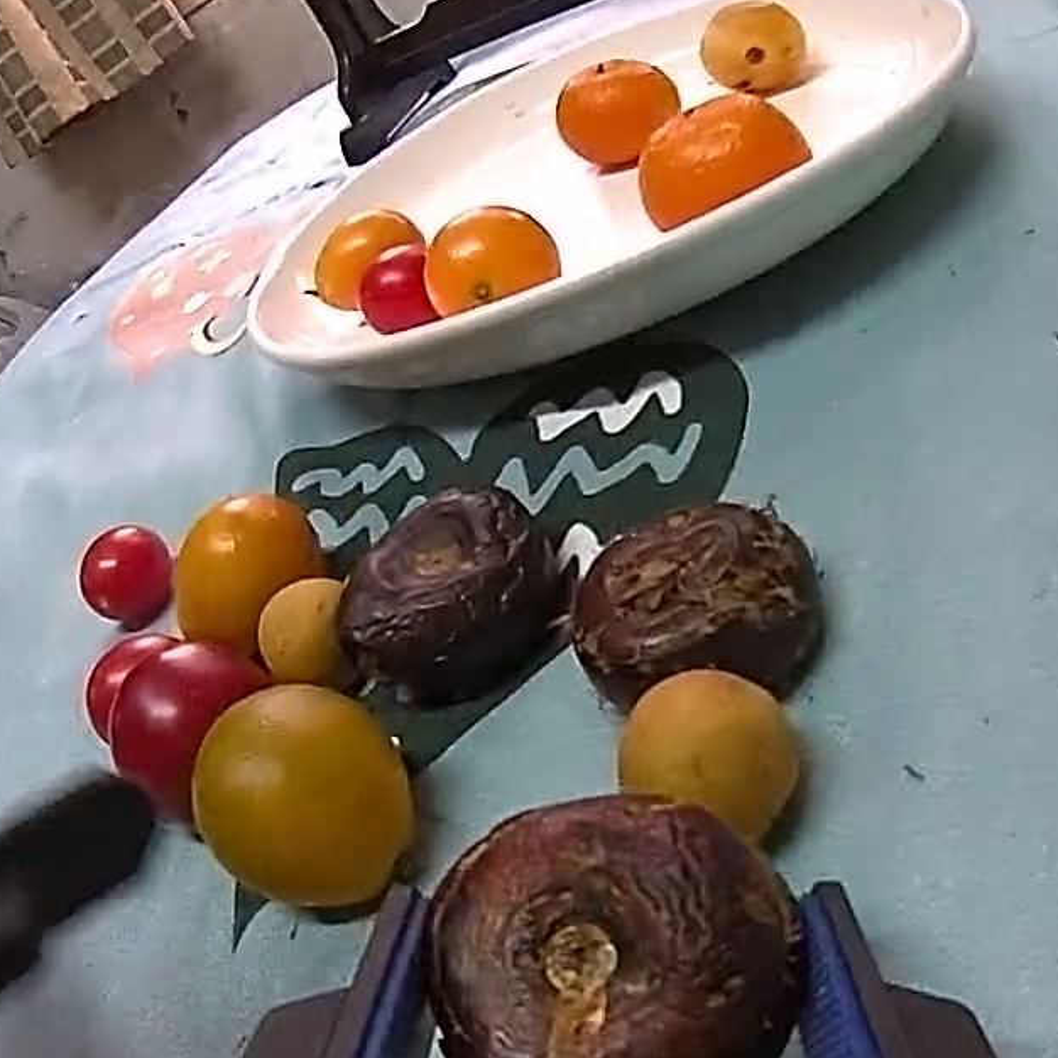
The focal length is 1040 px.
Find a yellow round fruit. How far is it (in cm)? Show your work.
Location: (303, 795)
Edge pixels: (303, 685), (303, 906)
Apparent size = 906 − 685 = 221 px
True size ≈ 3.8 cm
Depth = focal length × true size / apparent size = 1040 × 3.8 / 221 = 17.9 cm
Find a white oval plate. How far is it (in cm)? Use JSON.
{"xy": [894, 46], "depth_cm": 30.6}
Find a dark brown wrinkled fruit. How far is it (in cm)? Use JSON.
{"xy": [614, 947], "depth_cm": 10.4}
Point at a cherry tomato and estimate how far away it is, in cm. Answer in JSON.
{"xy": [125, 565], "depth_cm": 28.0}
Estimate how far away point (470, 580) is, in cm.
19.8
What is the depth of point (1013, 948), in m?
0.12
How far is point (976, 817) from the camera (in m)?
0.14
